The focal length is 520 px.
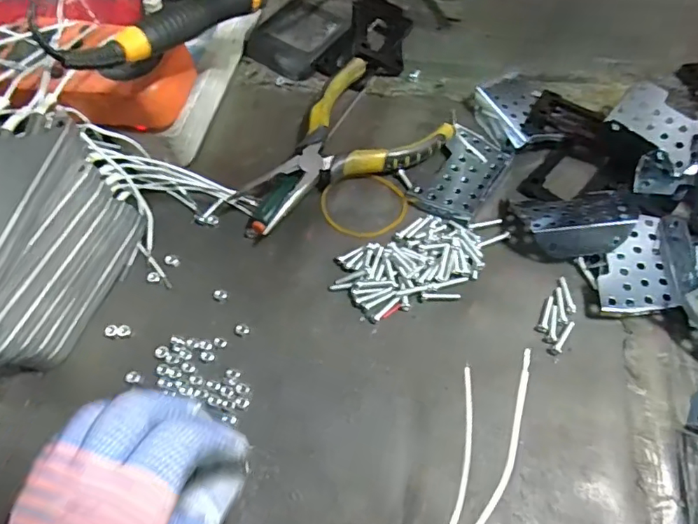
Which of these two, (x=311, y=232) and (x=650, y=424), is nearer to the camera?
(x=650, y=424)

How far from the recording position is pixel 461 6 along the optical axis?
0.439m

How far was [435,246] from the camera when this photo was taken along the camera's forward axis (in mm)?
317

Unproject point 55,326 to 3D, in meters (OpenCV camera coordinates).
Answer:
(-0.163, 0.036, 0.287)

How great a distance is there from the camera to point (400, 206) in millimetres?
343

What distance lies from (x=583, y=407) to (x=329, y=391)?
13.8 cm

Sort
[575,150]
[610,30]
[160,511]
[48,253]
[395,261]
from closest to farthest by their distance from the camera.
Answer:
[160,511] < [48,253] < [395,261] < [575,150] < [610,30]

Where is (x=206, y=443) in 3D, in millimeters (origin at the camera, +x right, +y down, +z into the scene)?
(-59, 75, 213)

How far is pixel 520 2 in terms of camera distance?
0.429m

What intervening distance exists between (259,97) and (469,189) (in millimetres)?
180

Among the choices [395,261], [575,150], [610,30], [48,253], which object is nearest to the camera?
[48,253]

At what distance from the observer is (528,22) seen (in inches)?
16.54

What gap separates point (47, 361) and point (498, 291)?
26.2cm

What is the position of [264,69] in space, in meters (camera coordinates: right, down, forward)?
(-0.068, -0.154, 0.412)

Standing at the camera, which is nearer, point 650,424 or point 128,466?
point 128,466

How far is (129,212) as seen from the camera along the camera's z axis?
0.315 meters

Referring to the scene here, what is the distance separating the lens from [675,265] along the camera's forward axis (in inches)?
11.86

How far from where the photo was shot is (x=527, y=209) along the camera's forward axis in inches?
13.15

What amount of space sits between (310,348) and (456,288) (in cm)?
9.4

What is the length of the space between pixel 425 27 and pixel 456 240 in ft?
0.711

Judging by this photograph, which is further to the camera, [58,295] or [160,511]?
[58,295]

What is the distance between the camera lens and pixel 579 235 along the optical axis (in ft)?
1.002

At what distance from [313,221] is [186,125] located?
0.364 ft
